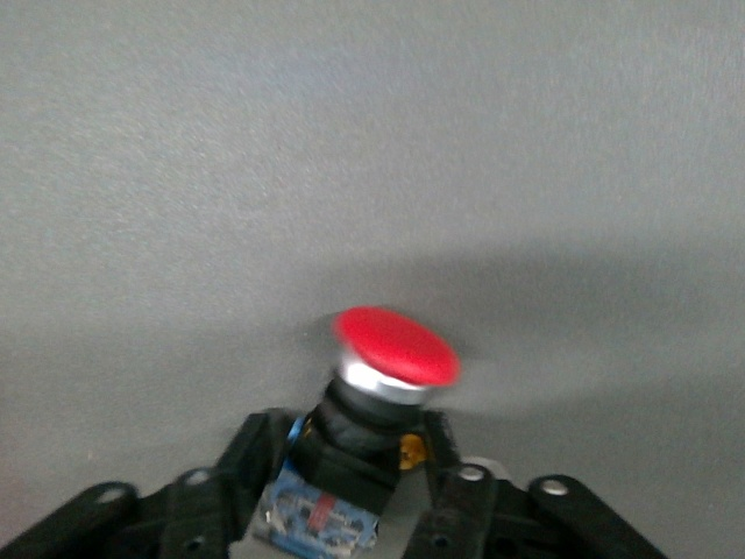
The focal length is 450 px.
Query: At what distance from the camera does the red-capped button appear in inches? Round it.
Result: 5
